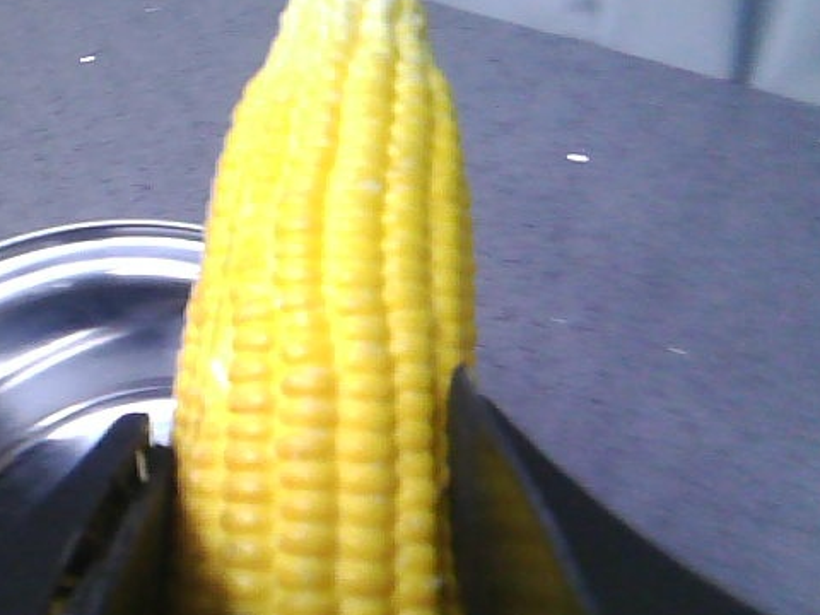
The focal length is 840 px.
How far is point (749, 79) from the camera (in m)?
0.50
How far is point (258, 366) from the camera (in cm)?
10.0
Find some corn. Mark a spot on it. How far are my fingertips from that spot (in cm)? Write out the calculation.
Where the fingertips would meet: at (310, 469), depth ≈ 11.7 cm
Corn: at (330, 330), depth ≈ 10.1 cm
Forward = object depth - fingertip depth = 10.1 - 11.7 = -1.6 cm
Right of the fingertips ≈ 0.2 cm
Down from the fingertips ≈ -2.1 cm
Straight-line distance = √(forward² + right² + down²) = √((-1.6)² + 0.2² + (-2.1)²) = 2.6 cm
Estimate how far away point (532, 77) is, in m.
0.53
